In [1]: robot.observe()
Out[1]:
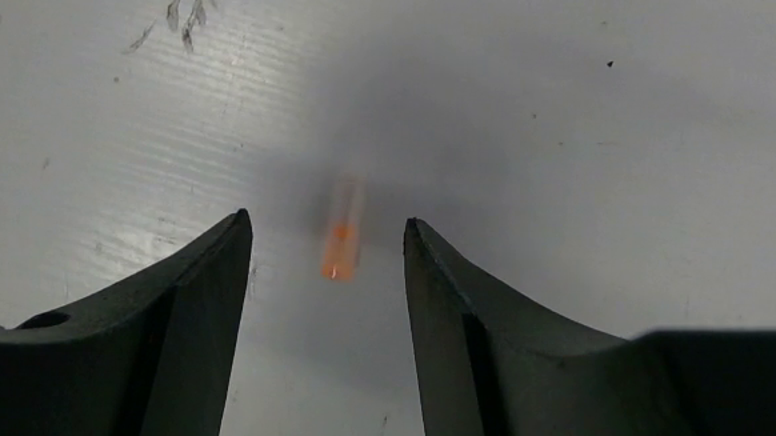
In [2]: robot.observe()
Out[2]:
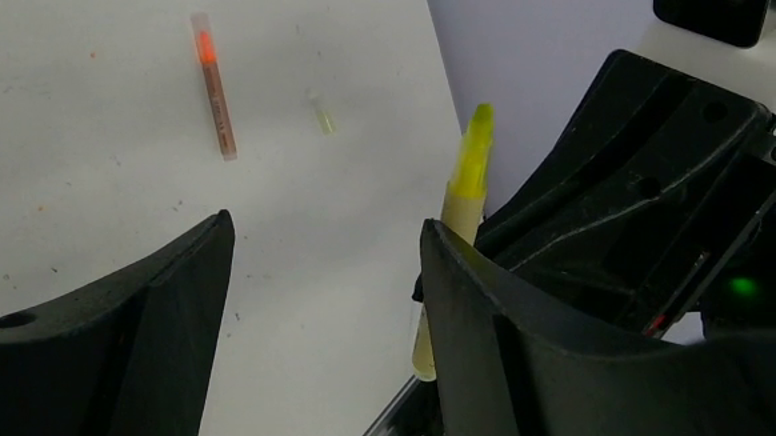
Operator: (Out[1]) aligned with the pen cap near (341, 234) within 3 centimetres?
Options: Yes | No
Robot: No
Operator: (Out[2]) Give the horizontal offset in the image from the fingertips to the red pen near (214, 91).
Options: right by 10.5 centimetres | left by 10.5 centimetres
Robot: left by 10.5 centimetres
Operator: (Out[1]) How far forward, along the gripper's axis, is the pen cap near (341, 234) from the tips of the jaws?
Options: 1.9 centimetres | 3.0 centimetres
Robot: 3.0 centimetres
